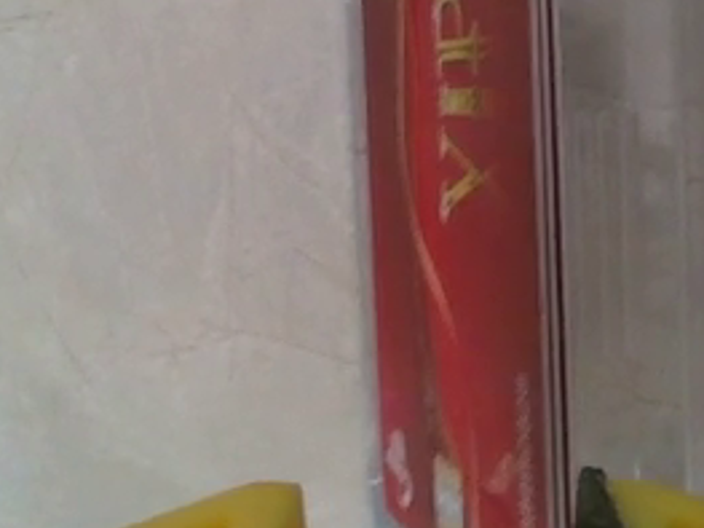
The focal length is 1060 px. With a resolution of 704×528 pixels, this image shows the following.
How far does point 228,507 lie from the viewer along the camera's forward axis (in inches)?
3.44

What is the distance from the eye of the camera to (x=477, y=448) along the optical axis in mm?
127

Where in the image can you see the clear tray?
(683, 164)

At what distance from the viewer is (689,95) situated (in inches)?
5.98

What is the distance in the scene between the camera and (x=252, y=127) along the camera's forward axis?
16.3cm

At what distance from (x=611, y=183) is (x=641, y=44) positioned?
0.021 meters

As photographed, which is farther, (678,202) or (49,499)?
(49,499)

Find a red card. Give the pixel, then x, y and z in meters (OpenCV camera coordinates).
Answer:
(464, 245), at (0.013, -0.002, 0.124)

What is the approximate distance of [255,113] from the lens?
162 mm

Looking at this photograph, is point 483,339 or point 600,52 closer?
point 483,339

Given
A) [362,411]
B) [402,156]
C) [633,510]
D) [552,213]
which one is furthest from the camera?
[362,411]

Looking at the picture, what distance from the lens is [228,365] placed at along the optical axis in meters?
0.170

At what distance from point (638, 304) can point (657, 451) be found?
2.3 centimetres

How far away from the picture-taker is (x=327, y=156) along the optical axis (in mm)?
162

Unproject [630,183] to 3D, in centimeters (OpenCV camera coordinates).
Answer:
(4.2, -1.2, 15.5)

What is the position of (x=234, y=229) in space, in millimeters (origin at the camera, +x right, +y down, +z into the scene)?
(-18, -6, 166)

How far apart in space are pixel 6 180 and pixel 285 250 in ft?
0.150

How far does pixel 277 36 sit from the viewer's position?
0.160 m
